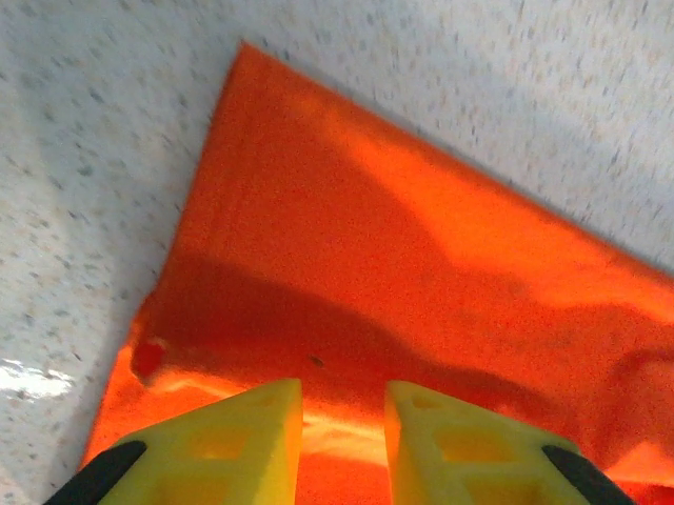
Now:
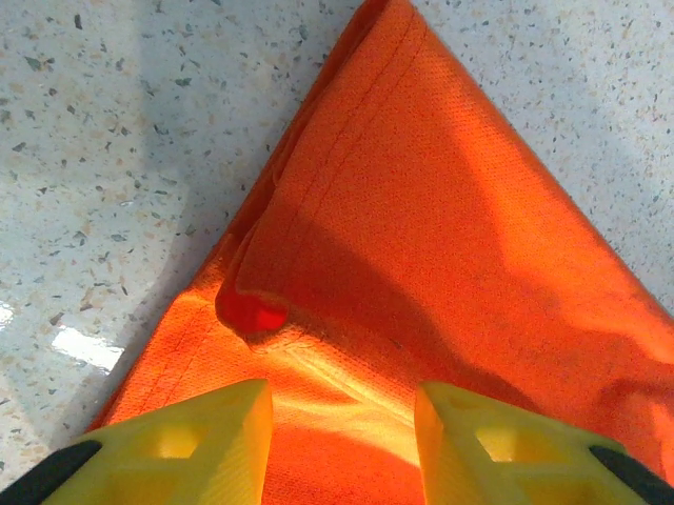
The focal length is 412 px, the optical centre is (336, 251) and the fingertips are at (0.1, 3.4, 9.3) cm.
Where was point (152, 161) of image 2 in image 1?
[75, 242]
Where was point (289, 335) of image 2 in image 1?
[171, 375]
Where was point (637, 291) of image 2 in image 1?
[613, 258]
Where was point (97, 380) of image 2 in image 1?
[71, 440]
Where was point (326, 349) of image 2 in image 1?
[215, 381]
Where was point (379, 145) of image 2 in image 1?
[272, 183]
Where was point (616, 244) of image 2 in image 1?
[582, 213]
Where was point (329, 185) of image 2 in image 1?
[229, 229]
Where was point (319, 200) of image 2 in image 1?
[223, 244]
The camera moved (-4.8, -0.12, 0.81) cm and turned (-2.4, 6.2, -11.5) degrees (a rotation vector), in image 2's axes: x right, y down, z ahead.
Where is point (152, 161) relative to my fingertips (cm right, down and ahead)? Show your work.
Match in image 1: (75, 242)
Lens distortion: small
Without the rotation = (75, 242) rotated by (2.4, -6.2, 11.5) degrees = (16, 162)
Disparity in x = 16 - 152 = -136 px
Pixels from centre = 16 - 336 = -320 px
Depth = (focal length * move right - pixels from centre * move ahead) / disparity = (412 * (-4.8) - (-320) * 0.81) / (-136) = (-1977.6 - (-259.2)) / (-136) = -1718.4 / (-136) = 12.6 cm
Right of the camera = (x - centre x) * depth / focal length = (152 - 336) * 12.6 / 412 = -5.6 cm
Down from the camera = (y - centre y) * depth / focal length = (161 - 251) * 12.6 / 412 = -2.8 cm
Offset = (right, down, depth) - fingertips = (-5.6, -2.8, 12.6) - (0.1, 3.4, 9.3) = (-5.7, -6.2, 3.3) cm
If I closed now, would that point be between the fingertips? no
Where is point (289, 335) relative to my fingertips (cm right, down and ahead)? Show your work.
Match in image 1: (171, 375)
Lens distortion: small
Without the rotation = (171, 375) rotated by (2.4, -6.2, 11.5) degrees = (98, 321)
Disparity in x = 98 - 289 = -191 px
Pixels from centre = 98 - 336 = -238 px
Depth = (focal length * move right - pixels from centre * move ahead) / disparity = (412 * (-4.8) - (-238) * 0.81) / (-191) = (-1977.6 - (-192.78)) / (-191) = -1784.82 / (-191) = 9.3 cm
Right of the camera = (x - centre x) * depth / focal length = (289 - 336) * 9.3 / 412 = -1.1 cm
Down from the camera = (y - centre y) * depth / focal length = (335 - 251) * 9.3 / 412 = 1.9 cm
Offset = (right, down, depth) - fingertips = (-1.1, 1.9, 9.3) - (0.1, 3.4, 9.3) = (-1.2, -1.5, 0.0) cm
If I closed now, would that point be between the fingertips? maybe
